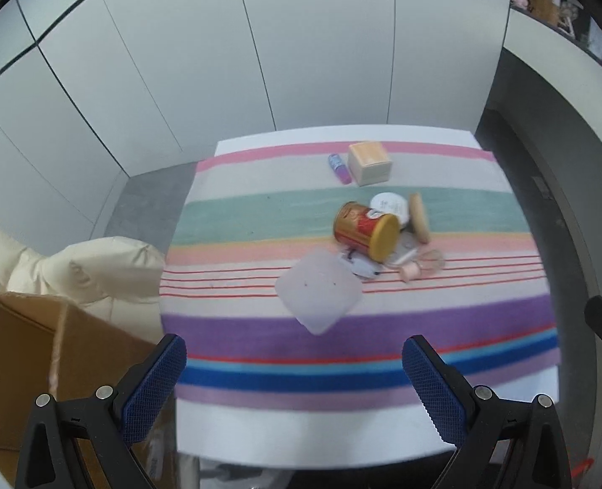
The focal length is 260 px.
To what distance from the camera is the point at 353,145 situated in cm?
36.8

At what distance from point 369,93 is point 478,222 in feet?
2.441

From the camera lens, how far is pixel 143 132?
3.214ft

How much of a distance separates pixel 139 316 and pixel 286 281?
0.878 feet

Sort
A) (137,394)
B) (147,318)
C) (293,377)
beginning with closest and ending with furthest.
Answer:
1. (137,394)
2. (293,377)
3. (147,318)

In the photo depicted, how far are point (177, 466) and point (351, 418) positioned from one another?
270 millimetres

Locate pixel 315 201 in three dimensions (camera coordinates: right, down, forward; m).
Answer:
(0.021, -0.064, 0.380)

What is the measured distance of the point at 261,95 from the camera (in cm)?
87.5

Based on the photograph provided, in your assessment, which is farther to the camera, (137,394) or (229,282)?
(229,282)

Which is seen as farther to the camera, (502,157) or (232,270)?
(502,157)

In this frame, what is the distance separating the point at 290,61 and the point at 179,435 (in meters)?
1.029

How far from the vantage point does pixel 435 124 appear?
3.033ft

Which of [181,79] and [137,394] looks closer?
[137,394]

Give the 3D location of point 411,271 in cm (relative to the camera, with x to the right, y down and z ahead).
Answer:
(13.3, 3.1, 29.3)

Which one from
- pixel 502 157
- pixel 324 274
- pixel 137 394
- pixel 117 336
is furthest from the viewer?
pixel 502 157

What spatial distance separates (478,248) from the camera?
313 mm

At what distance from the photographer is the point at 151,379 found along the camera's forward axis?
72 millimetres

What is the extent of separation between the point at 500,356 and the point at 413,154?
0.353 metres

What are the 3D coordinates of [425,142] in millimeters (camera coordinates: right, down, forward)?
(237, -198, 428)

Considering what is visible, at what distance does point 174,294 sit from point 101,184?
1.162 m

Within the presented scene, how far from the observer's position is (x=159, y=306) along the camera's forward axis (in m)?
0.318

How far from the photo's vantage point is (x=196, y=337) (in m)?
0.296

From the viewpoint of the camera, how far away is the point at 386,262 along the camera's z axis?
31.1cm
